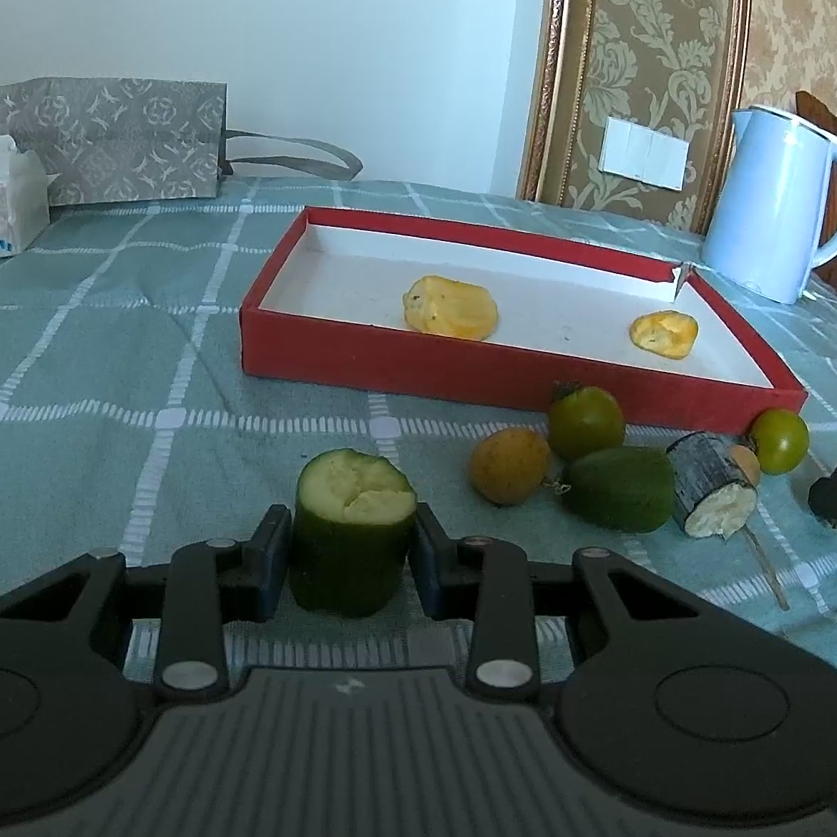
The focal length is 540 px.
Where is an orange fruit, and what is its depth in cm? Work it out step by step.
Position in the image: (509, 465)
Opposite edges: (479, 495), (540, 433)
Size in pixels = sqrt((540 - 479)^2 + (495 - 433)^2) = 87 px
Actual size: about 3.2 cm
Distance = focal length * actual size / size in pixels = 540 * 3.2 / 87 = 19.9 cm
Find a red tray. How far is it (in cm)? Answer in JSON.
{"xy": [282, 350], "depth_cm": 23.9}
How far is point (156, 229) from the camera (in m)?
0.42
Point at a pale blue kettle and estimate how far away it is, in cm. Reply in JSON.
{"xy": [780, 200], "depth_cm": 45.7}
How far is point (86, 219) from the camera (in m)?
0.44
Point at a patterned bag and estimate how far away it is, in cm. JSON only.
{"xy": [118, 143], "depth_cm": 44.5}
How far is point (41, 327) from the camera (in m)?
0.27
